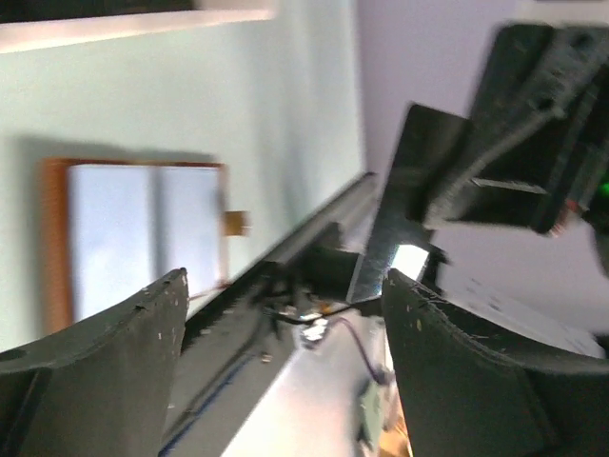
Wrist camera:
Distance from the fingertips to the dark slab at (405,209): 2.7 in.
